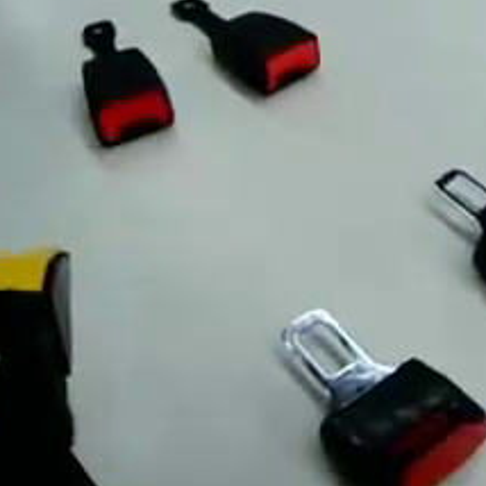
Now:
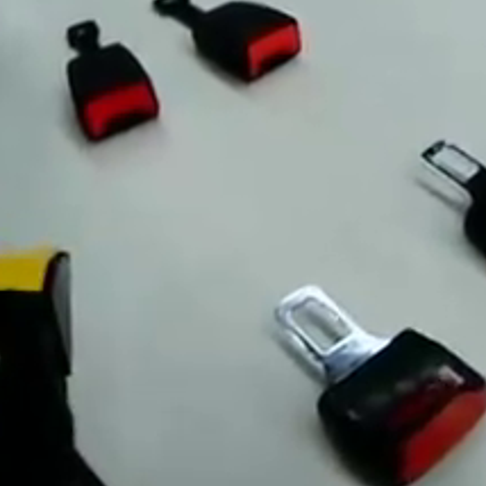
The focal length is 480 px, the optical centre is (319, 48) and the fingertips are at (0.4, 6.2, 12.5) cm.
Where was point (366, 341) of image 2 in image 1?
[372, 368]
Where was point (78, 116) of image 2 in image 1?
[91, 120]
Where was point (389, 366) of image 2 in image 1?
[393, 394]
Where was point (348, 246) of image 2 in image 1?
[358, 269]
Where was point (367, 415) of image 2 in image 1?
[369, 440]
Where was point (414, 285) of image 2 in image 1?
[421, 313]
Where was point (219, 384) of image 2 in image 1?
[223, 403]
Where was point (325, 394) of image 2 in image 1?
[329, 417]
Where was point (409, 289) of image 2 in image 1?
[416, 318]
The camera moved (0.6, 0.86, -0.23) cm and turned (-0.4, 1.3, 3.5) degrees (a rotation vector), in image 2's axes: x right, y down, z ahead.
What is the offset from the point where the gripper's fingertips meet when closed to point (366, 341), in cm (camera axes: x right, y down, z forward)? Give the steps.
In image 1: (372, 368)
Lens distortion: too large to triangulate
Estimated depth ~ 16.1 cm
Right of the camera ~ 1.8 cm
Down from the camera ~ 11.4 cm
Offset = (right, down, depth) - fingertips = (1.8, 11.4, 16.1) - (0.4, 6.2, 12.5) = (1.4, 5.2, 3.6) cm
Between the fingers? no
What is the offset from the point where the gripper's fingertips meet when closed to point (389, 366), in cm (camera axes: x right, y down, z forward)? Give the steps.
In image 1: (393, 394)
Lens distortion: too large to triangulate
Estimated depth ~ 13.4 cm
Right of the camera ~ 2.4 cm
Down from the camera ~ 10.7 cm
Offset = (right, down, depth) - fingertips = (2.4, 10.7, 13.4) - (0.4, 6.2, 12.5) = (2.0, 4.5, 0.9) cm
Between the fingers? no
